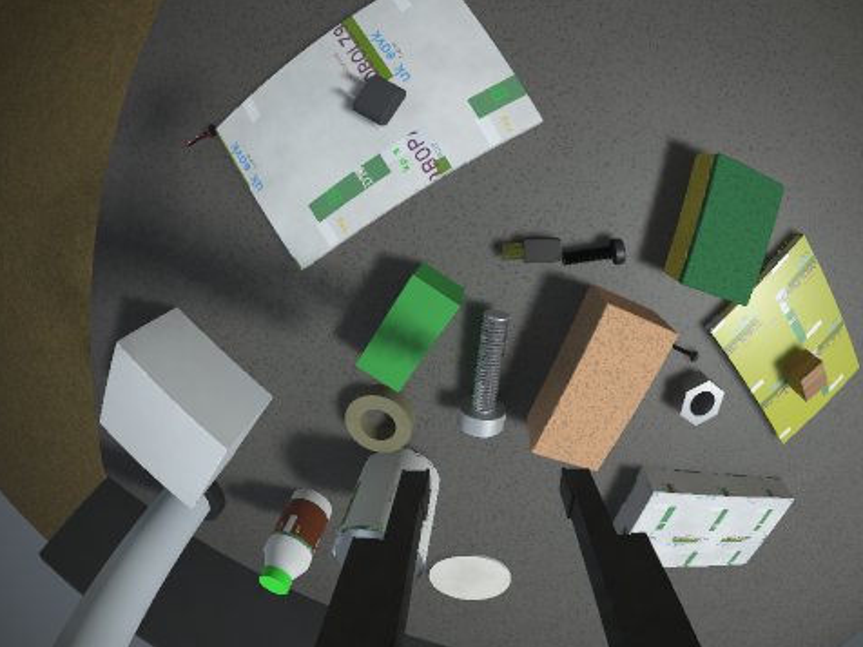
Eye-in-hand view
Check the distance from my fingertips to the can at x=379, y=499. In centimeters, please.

Roughly 15.1 centimeters.

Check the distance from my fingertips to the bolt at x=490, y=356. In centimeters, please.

Roughly 12.2 centimeters.

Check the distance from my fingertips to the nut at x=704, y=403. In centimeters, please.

Roughly 24.0 centimeters.

